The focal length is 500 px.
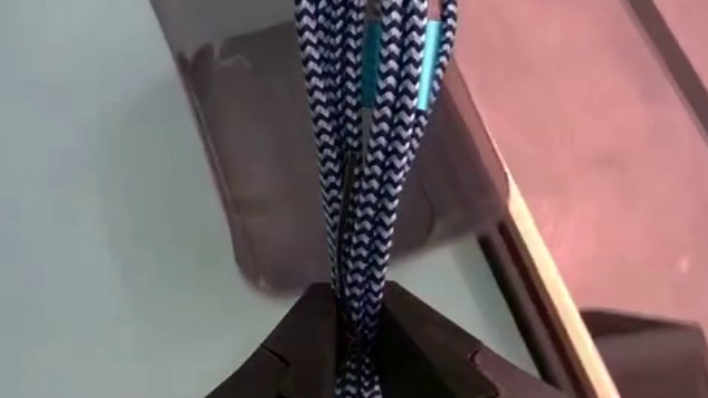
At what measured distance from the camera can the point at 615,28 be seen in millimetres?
1406

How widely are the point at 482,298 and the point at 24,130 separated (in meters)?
0.31

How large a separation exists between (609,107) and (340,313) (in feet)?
4.67

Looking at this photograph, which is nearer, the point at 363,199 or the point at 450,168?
the point at 363,199

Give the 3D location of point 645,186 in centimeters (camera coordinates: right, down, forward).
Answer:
(71.4, -2.8, 128.3)

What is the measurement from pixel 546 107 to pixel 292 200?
1147 mm

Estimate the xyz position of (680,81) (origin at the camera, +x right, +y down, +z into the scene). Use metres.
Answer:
(0.856, -0.307, 1.386)

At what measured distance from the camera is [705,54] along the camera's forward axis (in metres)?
1.42

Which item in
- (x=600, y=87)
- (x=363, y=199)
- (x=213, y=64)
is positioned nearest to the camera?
(x=363, y=199)

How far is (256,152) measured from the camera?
12.23 inches

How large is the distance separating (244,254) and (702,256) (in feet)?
4.30

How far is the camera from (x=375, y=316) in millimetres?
93

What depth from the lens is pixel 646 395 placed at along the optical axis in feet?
2.13

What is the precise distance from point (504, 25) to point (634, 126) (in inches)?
16.49

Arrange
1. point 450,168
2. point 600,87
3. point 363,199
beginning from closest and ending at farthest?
point 363,199 → point 450,168 → point 600,87

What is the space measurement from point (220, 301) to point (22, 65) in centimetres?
20.2

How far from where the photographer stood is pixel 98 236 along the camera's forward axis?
296mm

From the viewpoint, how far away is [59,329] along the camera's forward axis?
27.8 cm

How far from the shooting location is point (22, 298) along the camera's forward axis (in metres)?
0.28

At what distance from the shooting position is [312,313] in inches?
3.38

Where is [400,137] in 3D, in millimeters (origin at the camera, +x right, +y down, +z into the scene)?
(8, -11, 93)

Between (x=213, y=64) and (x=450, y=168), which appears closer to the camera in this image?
(x=450, y=168)

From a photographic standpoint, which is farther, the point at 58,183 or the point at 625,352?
the point at 625,352
